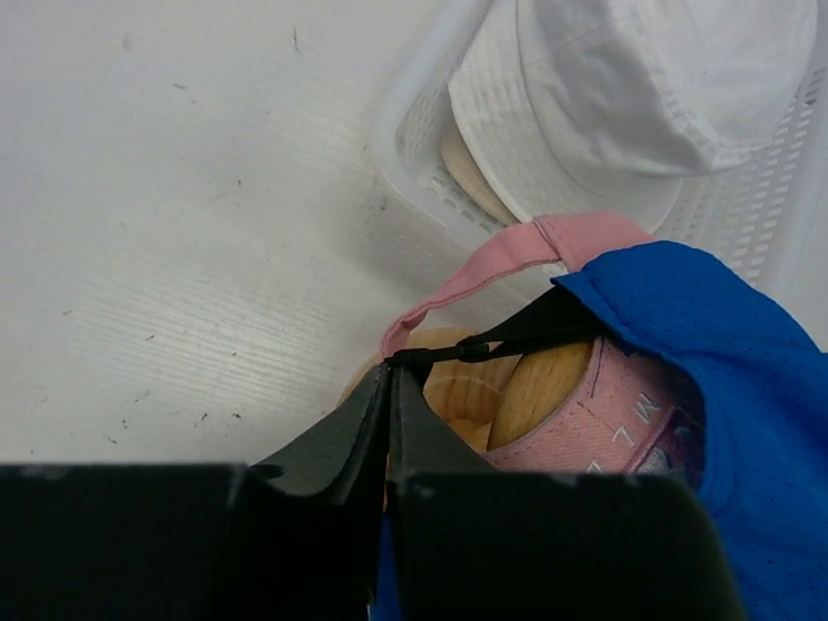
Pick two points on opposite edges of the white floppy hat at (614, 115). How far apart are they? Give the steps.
Physical size ≈ 18.8 cm
Edges: (454, 115), (782, 115)
Size in the image = 782 - 454 = 328 px
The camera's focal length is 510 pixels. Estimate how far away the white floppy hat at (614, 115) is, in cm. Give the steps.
Distance from the camera = focal length * physical size / size in the image = 510 * 18.8 / 328 = 29.2 cm
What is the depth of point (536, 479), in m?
0.033
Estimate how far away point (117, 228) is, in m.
0.303
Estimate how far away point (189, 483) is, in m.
0.033
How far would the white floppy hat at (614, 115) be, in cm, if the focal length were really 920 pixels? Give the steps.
Distance from the camera = focal length * physical size / size in the image = 920 * 18.8 / 328 = 52.7 cm
